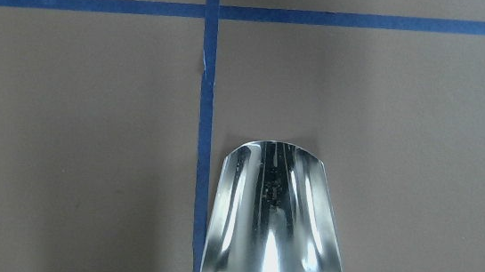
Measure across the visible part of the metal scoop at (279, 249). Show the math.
Physical span ~ 9.8 cm
Edge pixels: (204, 249), (338, 249)
Span in pixels = 338 - 204 = 134 px
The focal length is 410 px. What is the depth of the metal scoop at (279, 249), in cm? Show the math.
Distance = focal length * physical span / span in pixels = 410 * 9.8 / 134 = 30.0 cm
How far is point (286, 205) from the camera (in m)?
0.298
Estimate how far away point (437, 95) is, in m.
0.316
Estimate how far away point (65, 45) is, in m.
0.308
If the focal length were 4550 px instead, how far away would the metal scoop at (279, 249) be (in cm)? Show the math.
Distance = focal length * physical span / span in pixels = 4550 * 9.8 / 134 = 332.8 cm
